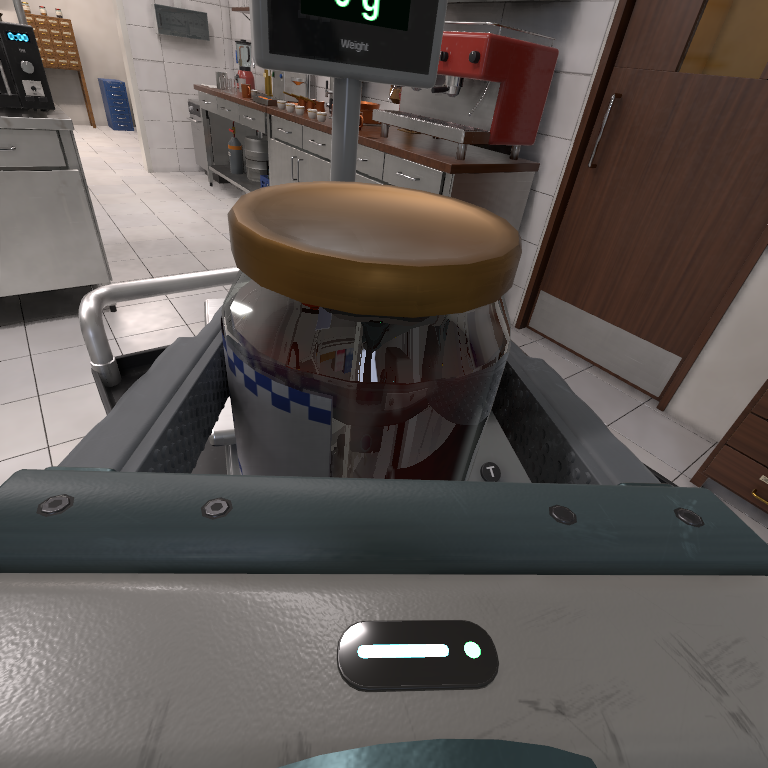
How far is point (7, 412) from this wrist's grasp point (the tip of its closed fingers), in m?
1.990

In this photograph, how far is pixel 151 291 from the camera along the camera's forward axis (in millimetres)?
541

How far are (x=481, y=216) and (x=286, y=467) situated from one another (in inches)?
4.34

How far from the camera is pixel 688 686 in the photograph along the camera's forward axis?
0.051 m

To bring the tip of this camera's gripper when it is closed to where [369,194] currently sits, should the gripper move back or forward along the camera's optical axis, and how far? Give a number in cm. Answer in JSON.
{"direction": "back", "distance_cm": 4.0}

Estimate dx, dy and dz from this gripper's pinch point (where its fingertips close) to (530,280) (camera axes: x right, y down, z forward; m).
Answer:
(0.842, -0.564, 2.274)

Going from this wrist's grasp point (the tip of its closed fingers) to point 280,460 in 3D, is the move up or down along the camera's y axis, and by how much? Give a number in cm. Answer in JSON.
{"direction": "down", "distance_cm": 4.9}

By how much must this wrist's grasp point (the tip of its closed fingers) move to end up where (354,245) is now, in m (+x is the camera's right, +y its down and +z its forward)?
(0.002, -0.014, -0.089)

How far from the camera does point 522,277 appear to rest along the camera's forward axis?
252.9cm

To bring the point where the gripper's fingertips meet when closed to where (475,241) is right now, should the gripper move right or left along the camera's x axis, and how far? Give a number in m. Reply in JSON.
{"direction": "right", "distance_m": 0.038}

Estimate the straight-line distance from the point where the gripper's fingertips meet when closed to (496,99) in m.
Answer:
2.192

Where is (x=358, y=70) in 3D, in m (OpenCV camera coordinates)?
(-0.024, -0.299, 0.416)

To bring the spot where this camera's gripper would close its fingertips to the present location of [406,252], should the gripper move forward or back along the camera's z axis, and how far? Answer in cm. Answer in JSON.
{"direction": "back", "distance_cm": 9.0}

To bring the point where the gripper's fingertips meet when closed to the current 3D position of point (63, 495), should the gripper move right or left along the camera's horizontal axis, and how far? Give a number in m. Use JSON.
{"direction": "left", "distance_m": 0.041}

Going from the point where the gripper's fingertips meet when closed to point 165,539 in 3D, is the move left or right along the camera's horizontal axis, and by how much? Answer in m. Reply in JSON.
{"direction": "left", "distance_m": 0.022}

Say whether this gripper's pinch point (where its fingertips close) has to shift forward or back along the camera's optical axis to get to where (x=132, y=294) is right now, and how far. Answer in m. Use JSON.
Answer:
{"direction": "forward", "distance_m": 0.323}

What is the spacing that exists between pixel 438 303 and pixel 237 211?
0.066m

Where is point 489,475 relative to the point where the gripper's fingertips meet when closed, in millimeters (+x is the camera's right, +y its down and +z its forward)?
(99, 101, 163)

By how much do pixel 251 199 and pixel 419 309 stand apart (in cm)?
7.1

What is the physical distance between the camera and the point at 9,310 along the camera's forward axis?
219.3 centimetres
